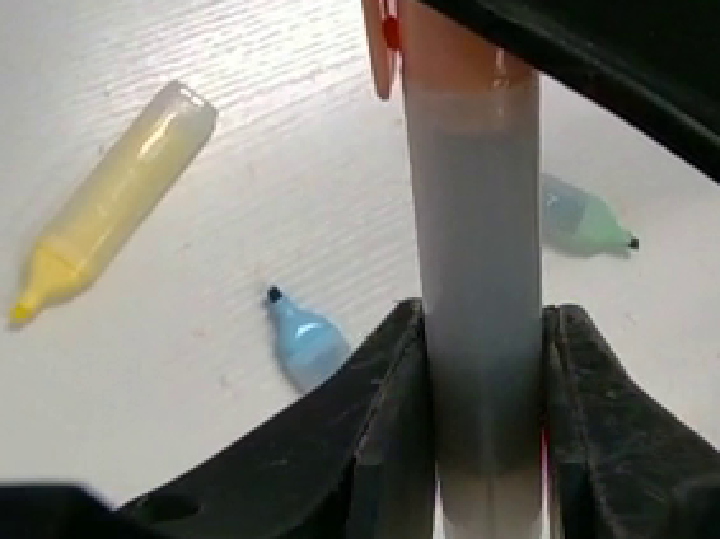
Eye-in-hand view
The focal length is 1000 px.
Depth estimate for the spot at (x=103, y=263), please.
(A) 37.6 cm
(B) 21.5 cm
(A)
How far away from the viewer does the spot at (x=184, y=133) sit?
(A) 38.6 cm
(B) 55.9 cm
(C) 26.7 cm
(A)
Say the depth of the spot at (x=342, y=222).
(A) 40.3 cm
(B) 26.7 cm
(A)
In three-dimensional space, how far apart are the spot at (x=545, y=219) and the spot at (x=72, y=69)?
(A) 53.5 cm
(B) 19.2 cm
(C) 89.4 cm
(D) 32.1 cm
(B)
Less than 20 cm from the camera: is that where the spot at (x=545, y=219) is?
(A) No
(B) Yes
(A)
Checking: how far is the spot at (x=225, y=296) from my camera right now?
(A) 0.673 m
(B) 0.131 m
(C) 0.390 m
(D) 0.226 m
(C)
